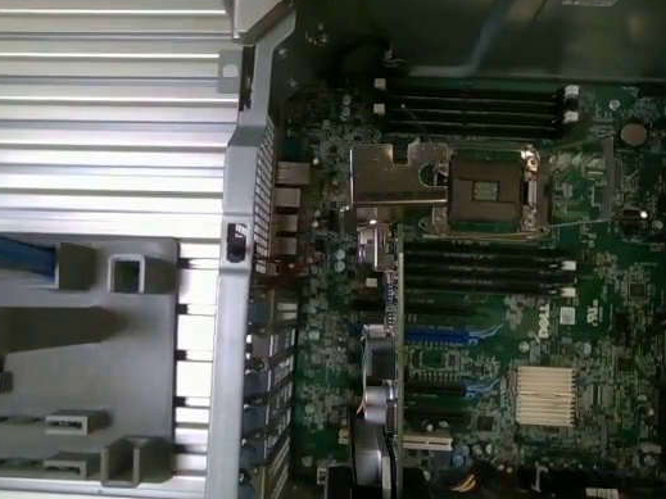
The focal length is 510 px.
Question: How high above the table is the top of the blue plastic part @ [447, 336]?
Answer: 1.9 cm

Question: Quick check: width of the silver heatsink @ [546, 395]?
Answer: 4.4 cm

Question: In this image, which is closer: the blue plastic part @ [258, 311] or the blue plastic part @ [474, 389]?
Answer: the blue plastic part @ [258, 311]

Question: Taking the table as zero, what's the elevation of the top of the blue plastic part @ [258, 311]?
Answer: 15.6 cm

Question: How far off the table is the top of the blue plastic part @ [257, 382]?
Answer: 15.5 cm

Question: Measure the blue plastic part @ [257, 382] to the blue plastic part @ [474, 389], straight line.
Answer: 18.7 cm

